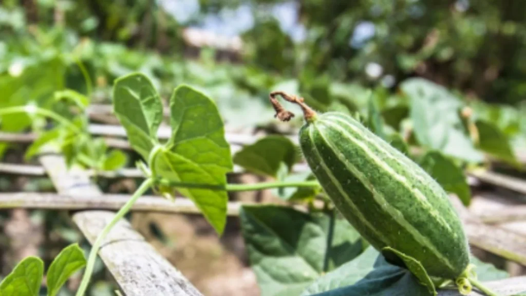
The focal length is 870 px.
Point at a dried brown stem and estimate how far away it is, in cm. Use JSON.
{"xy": [290, 99], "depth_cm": 33.5}
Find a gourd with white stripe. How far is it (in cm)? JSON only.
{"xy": [382, 191], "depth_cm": 32.0}
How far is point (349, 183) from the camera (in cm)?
32.2
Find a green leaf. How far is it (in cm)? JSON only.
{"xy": [197, 152], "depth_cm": 37.6}
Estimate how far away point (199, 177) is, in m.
0.385
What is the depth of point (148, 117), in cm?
38.8
